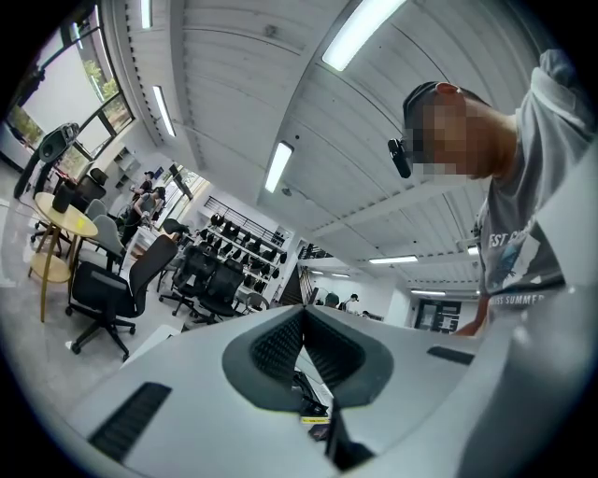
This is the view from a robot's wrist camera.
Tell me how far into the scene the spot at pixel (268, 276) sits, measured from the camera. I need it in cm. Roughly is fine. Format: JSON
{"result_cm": 321}
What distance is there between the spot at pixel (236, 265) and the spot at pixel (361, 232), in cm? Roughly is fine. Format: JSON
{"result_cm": 276}
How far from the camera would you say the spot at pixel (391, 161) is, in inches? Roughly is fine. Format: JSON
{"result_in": 58}
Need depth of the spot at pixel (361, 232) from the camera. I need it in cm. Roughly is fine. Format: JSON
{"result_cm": 320}
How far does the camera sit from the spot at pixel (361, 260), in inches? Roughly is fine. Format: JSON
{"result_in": 184}
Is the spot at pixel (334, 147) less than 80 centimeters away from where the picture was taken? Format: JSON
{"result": false}
